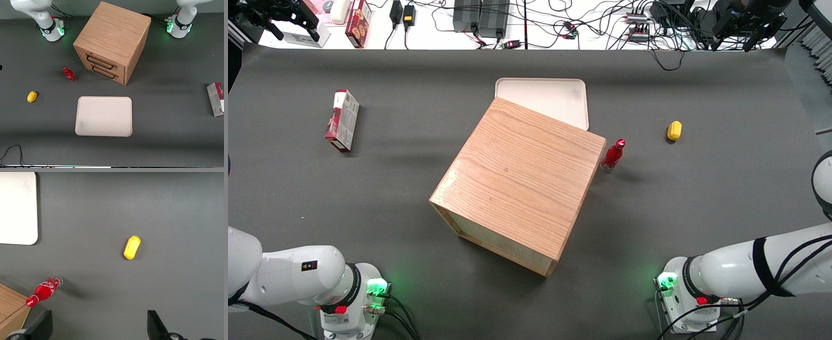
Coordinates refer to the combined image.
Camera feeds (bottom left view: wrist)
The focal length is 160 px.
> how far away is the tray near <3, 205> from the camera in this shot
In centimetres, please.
57.0 centimetres
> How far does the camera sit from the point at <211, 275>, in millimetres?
593 millimetres
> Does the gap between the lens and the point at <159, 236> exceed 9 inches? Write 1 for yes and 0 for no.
1
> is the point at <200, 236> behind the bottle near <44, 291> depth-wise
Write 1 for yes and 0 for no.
1
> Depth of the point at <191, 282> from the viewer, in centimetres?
60.0 centimetres
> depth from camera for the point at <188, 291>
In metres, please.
0.606 metres
